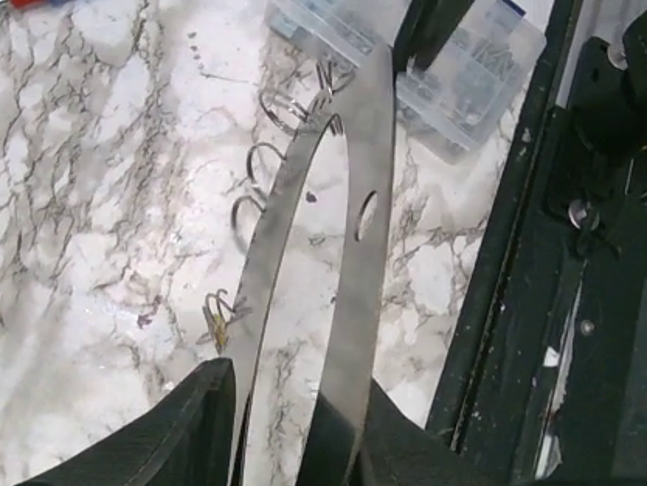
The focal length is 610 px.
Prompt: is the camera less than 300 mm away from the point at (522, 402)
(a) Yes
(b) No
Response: b

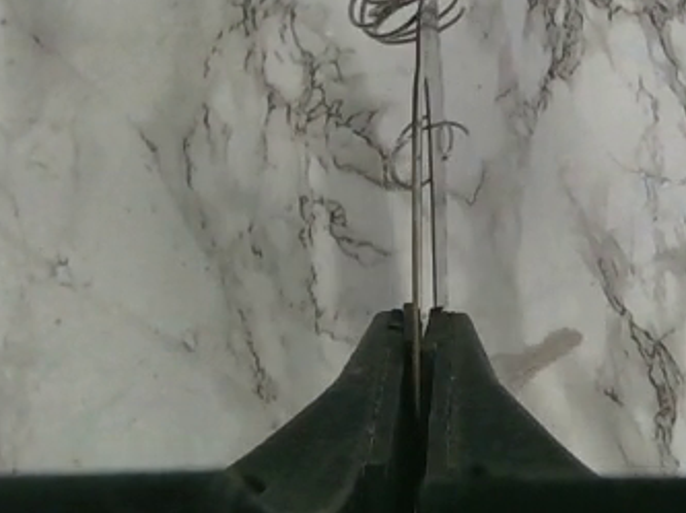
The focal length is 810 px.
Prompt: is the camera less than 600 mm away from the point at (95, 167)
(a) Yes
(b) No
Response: a

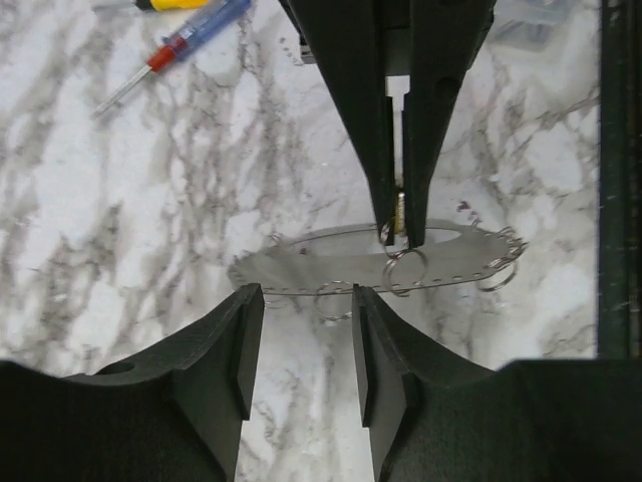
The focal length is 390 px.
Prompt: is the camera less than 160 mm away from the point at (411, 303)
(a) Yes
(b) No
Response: b

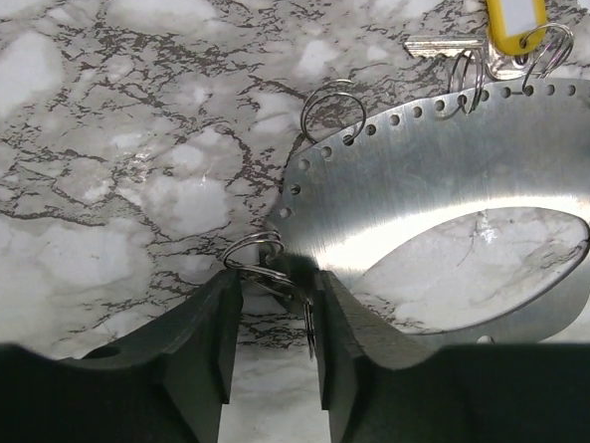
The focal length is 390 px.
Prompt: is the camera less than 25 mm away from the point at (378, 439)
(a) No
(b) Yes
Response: a

